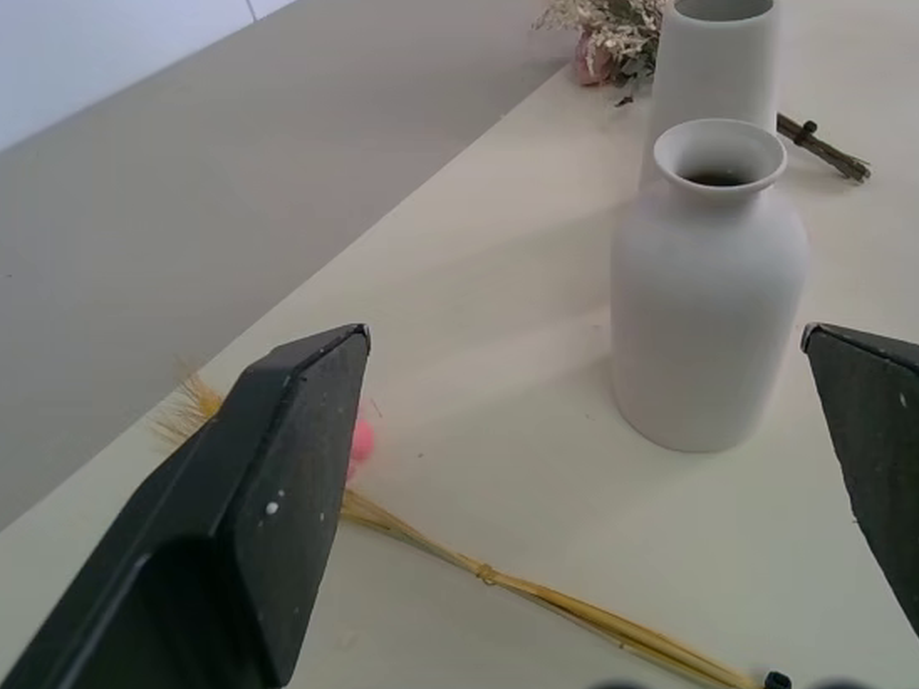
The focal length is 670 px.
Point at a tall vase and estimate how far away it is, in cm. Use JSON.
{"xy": [720, 56], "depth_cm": 31.8}
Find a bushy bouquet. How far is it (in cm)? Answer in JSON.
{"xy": [609, 7], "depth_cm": 52.2}
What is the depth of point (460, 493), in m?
0.309
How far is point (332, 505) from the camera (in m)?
0.086
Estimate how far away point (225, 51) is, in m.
0.726
